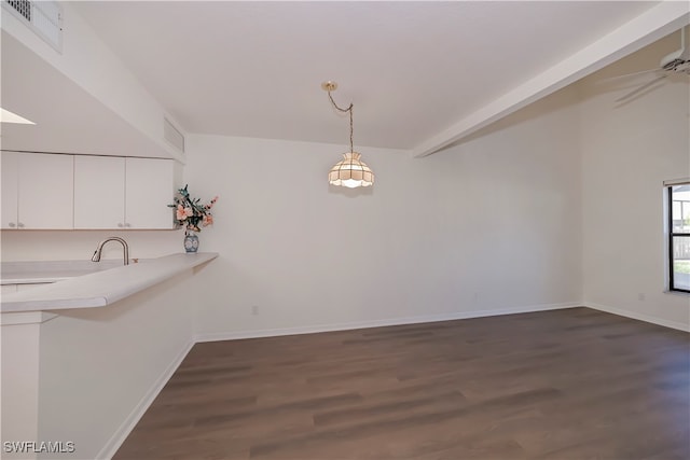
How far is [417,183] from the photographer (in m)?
4.40

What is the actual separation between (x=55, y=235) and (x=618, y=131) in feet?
27.0

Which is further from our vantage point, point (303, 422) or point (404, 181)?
point (404, 181)

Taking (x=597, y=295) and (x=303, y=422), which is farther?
(x=597, y=295)

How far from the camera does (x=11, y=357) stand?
1.25 metres

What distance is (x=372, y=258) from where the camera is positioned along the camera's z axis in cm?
420

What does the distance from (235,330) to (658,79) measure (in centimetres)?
664

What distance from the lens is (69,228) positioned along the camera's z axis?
2799 millimetres

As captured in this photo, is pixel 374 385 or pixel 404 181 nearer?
pixel 374 385

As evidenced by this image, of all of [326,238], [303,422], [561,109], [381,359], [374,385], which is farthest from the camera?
[561,109]

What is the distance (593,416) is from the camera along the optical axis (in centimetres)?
215

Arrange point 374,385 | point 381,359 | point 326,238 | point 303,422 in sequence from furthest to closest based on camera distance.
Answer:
1. point 326,238
2. point 381,359
3. point 374,385
4. point 303,422

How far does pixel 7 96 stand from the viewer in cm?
162

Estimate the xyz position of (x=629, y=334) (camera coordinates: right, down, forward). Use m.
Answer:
(3.89, 1.43, 3.78)

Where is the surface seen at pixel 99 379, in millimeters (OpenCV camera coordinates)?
(-1534, 937, 1725)

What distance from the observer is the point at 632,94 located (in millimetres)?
4293

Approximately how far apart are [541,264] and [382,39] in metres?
4.90

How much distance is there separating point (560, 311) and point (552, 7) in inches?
196

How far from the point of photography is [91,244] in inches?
124

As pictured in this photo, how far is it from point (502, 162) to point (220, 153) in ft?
14.7

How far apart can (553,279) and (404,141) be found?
12.4ft

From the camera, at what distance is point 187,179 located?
3.58m

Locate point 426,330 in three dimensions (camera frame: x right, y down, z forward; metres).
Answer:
(1.19, 1.46, 4.02)
